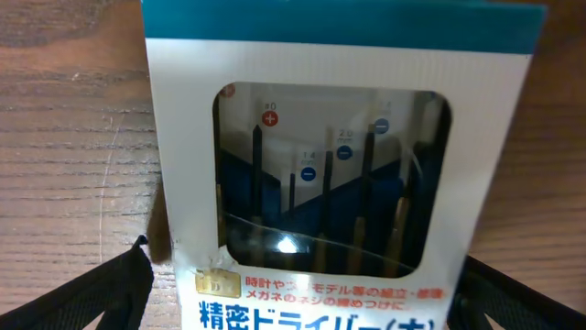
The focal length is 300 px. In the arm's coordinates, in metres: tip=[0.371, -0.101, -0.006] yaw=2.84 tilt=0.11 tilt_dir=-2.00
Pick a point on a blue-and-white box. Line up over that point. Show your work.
Blue-and-white box: pixel (339, 211)
Where the gripper would land: (289, 272)
Gap right in the image: about 0.013 m
Gap up in the image: about 0.026 m
Image right, in the arm's axes = (cos(yaw), sin(yaw)) = (cos(2.84), sin(2.84)) = (-0.955, 0.297)
Image up, in the arm's axes = (-sin(yaw), cos(yaw)) = (-0.297, -0.955)
Move = gap right * image right + gap up * image up = 0.013 * (-0.955, 0.297) + 0.026 * (-0.297, -0.955) = (-0.020, -0.021) m
Goal = tip + move = (0.371, -0.101) + (-0.020, -0.021) = (0.351, -0.122) m
Length of the move = sqrt((-0.020)^2 + (-0.021)^2) = 0.029 m
Lined up to begin with (within 0.02 m)? 0.029 >= 0.02, so no
